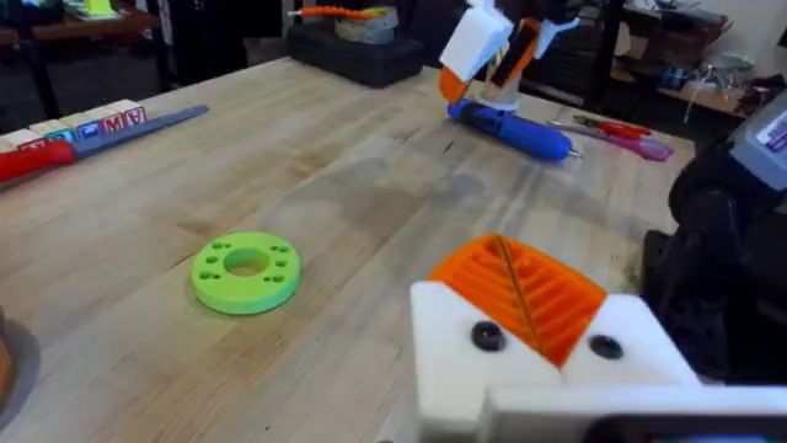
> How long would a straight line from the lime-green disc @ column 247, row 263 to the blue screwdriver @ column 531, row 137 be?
0.450 meters.
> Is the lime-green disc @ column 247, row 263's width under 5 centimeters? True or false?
False.
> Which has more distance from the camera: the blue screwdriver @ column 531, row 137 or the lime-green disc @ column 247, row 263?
The blue screwdriver.
